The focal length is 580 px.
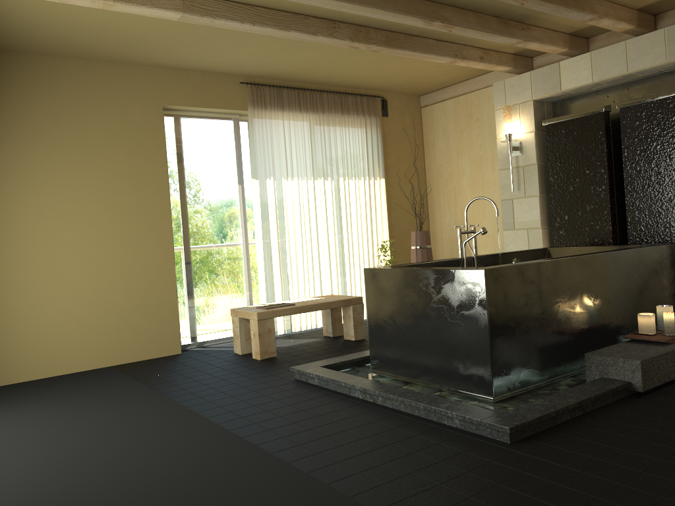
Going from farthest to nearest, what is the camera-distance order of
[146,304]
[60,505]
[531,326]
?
1. [146,304]
2. [531,326]
3. [60,505]

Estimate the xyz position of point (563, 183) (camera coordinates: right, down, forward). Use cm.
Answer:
(210, -56, 541)

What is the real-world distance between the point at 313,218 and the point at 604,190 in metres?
2.85

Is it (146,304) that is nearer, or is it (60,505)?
(60,505)

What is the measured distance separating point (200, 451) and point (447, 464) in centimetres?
118

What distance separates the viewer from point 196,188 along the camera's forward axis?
5.75 meters

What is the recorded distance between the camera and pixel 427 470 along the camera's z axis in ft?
7.84

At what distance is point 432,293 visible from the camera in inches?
137

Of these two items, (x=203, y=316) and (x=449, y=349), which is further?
(x=203, y=316)

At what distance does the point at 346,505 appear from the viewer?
2.14 m

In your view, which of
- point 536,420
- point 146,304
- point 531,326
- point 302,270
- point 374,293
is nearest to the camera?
point 536,420

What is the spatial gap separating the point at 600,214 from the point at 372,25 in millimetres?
2559

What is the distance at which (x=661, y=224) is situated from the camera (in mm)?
4719

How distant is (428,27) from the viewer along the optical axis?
4418mm

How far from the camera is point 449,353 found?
11.2 ft

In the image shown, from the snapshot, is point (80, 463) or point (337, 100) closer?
point (80, 463)

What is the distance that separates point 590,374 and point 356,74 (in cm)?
395

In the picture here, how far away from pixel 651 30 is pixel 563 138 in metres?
1.10

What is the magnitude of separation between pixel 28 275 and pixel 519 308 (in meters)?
3.80

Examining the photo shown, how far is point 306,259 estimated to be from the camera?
20.4ft

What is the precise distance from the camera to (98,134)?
508cm

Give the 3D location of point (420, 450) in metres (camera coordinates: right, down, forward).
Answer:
(0.37, 0.92, 2.62)

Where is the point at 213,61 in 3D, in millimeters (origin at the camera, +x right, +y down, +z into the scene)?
(-1130, -1669, 5343)
